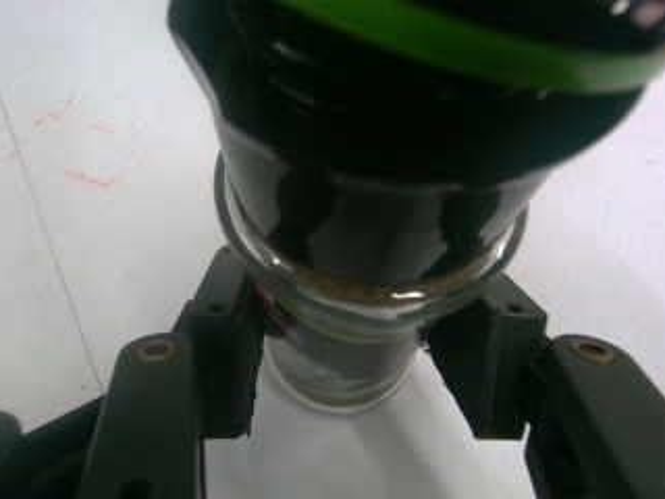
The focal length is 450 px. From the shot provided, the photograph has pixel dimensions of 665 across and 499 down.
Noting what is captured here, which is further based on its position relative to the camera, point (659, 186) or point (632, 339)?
point (659, 186)

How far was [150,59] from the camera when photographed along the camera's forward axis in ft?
0.599

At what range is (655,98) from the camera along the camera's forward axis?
7.11 inches

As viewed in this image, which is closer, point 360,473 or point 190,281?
point 360,473

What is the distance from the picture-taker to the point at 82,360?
0.122m

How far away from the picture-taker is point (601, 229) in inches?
5.96

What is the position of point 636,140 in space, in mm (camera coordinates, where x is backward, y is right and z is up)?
(-170, 110, 40)

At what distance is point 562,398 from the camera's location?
6.3 centimetres

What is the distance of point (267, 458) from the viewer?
114 millimetres

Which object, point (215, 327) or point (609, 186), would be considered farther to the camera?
point (609, 186)

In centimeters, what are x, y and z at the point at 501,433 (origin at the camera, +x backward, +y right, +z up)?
(-7.7, 2.8, -3.1)

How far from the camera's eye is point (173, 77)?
17.8 cm

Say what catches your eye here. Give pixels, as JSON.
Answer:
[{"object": "glass jar", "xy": [354, 302]}]

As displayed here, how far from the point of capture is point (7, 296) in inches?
5.12

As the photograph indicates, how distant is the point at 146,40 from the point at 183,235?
0.333ft

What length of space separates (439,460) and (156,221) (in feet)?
0.361

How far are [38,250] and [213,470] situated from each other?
89 mm

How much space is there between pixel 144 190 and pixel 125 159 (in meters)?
0.016
